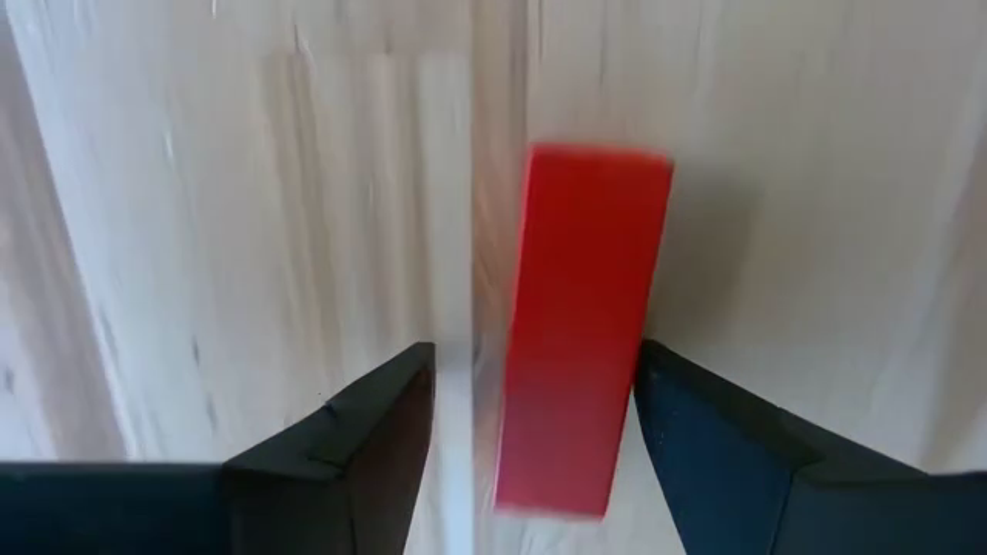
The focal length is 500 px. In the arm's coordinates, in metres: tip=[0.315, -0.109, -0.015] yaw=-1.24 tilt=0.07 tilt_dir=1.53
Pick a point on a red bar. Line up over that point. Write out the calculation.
Red bar: at (579, 322)
Going straight down, the gripper lands at: (543, 369)
Error right in the picture: about 0.006 m
Error up in the picture: about 0.018 m
Picture right, in the arm's axes = (cos(yaw), sin(yaw)) = (cos(-1.24), sin(-1.24)) = (0.325, -0.946)
Picture up, in the arm's axes = (-sin(yaw), cos(yaw)) = (0.946, 0.325)
Move = error right * picture right + error up * picture up = 0.006 * (0.325, -0.946) + 0.018 * (0.946, 0.325) = (0.019, 0.000) m
New position = tip + move = (0.315, -0.109) + (0.019, 0.000) = (0.334, -0.109) m
Length of the move = sqrt(0.019^2 + 0.000^2) = 0.019 m
Lined up already (within 0.02 m)? 0.019 < 0.02, so yes
